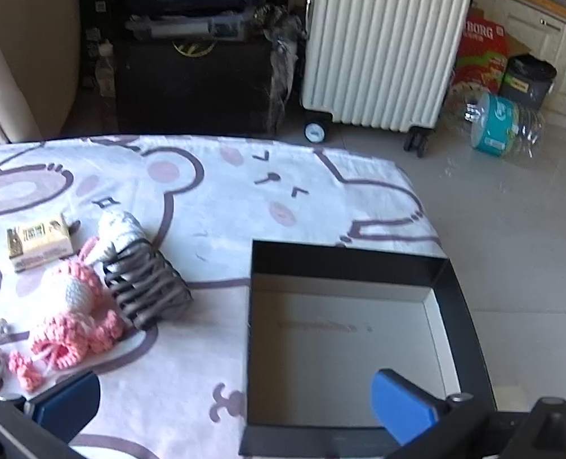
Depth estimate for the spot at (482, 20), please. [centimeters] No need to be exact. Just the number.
111
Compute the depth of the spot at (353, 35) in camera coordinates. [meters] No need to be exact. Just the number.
0.85
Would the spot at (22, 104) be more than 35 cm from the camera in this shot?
yes
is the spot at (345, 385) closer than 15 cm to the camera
no
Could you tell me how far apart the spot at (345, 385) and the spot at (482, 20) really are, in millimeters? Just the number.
1249
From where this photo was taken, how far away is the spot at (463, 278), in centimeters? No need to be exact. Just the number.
73
